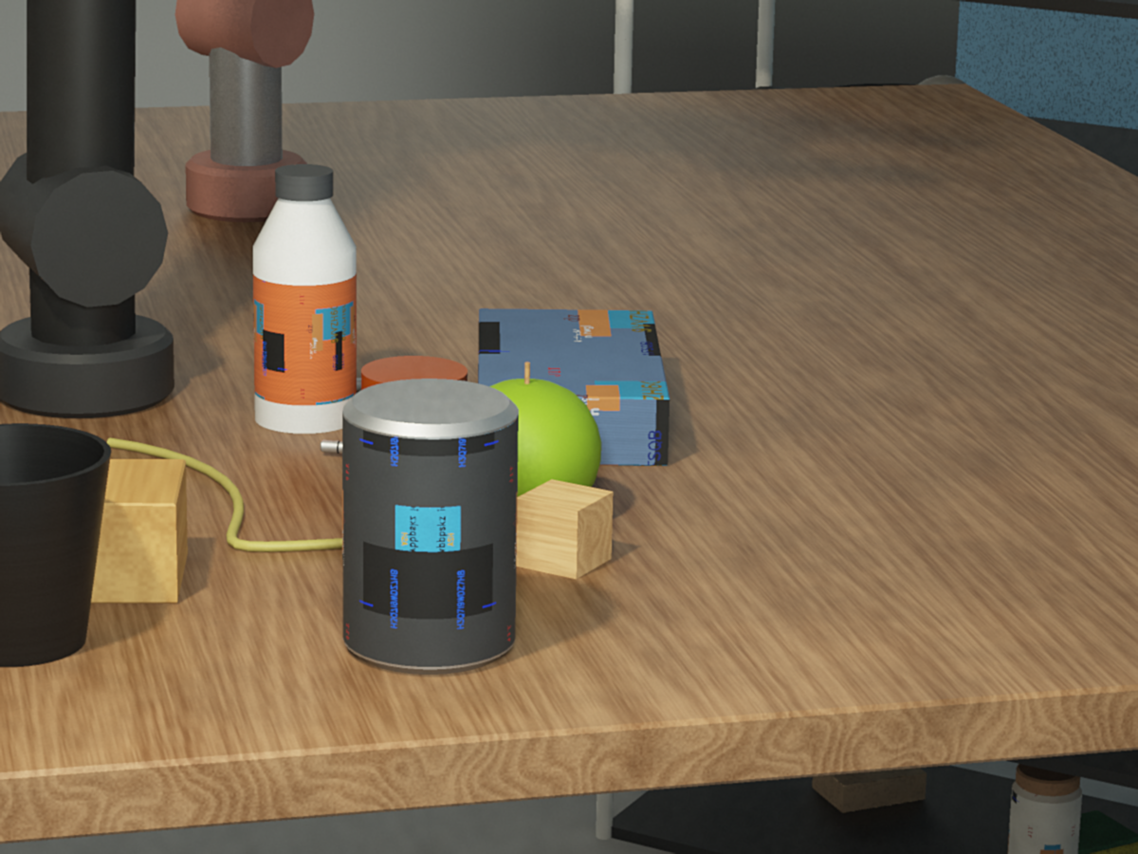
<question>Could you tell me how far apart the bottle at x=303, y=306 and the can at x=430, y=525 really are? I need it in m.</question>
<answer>0.34 m or so.</answer>
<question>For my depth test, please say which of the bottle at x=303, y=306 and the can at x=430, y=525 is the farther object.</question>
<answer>The bottle is more distant.</answer>
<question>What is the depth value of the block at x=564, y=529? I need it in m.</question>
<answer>Depth: 1.41 m.</answer>
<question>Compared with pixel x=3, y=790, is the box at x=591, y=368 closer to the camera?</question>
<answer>No</answer>
